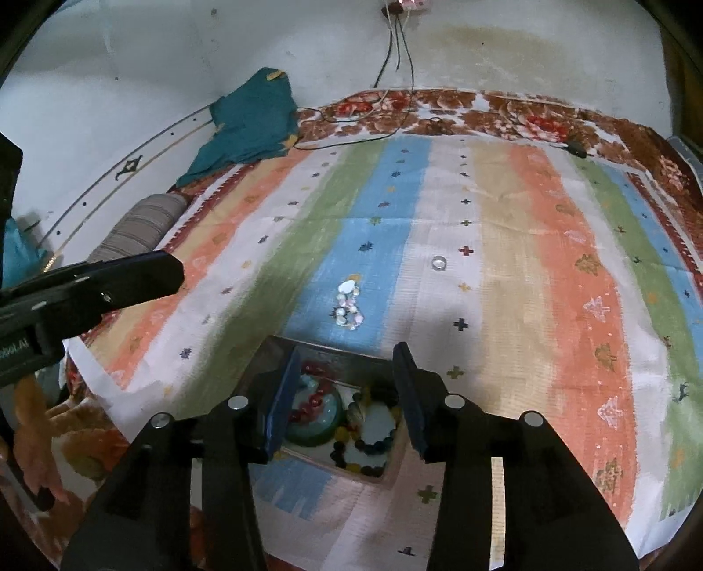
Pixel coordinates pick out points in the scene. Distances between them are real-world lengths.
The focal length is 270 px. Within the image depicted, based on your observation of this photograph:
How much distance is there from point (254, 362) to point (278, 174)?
573 millimetres

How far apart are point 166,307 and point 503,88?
1.169 meters

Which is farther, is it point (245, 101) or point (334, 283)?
point (245, 101)

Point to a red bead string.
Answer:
[314, 398]

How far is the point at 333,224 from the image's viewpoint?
1.455 feet

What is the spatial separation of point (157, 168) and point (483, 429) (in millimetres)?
1224

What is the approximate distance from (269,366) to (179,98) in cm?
129.8

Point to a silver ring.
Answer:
[438, 262]

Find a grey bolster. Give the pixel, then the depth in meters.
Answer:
(141, 229), 0.571 meters

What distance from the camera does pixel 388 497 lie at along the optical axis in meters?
0.166

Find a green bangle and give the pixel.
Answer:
[327, 426]

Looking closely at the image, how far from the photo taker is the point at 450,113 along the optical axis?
69.3cm

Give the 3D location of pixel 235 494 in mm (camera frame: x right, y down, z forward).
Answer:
(-26, 46, 43)

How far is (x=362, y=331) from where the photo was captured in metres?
0.296

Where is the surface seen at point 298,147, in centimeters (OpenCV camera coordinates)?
(-16.6, -44.3, 76.9)

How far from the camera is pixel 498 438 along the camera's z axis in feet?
0.208

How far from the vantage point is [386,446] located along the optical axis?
0.206 m

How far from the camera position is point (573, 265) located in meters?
0.278

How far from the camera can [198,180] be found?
31.10 inches

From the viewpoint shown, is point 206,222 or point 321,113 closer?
point 206,222

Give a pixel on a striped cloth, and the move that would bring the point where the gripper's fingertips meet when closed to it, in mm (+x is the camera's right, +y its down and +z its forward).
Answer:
(505, 286), offset (185, -38, 158)

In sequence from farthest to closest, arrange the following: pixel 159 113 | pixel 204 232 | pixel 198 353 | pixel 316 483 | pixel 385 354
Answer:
pixel 159 113 → pixel 204 232 → pixel 198 353 → pixel 385 354 → pixel 316 483

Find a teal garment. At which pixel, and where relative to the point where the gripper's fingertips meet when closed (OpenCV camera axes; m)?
[251, 123], offset (-0.363, -0.629, 0.673)
